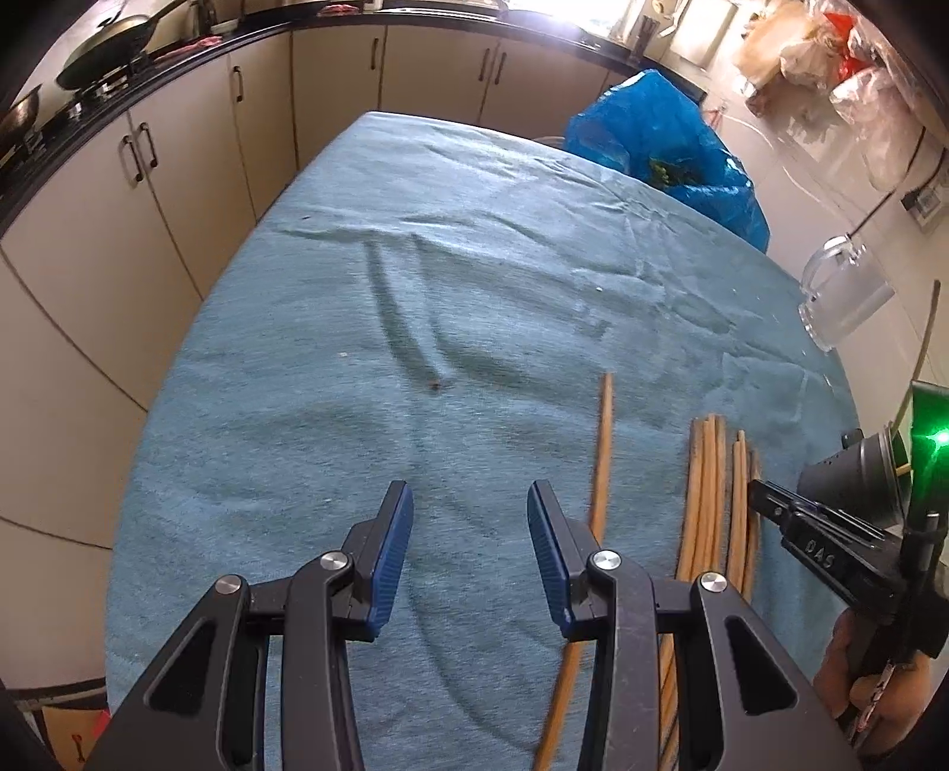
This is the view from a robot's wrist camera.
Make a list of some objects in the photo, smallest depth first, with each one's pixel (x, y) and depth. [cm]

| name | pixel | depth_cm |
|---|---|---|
| wooden chopstick | [602, 459] | 17.7 |
| blue plastic bag | [643, 128] | 46.2 |

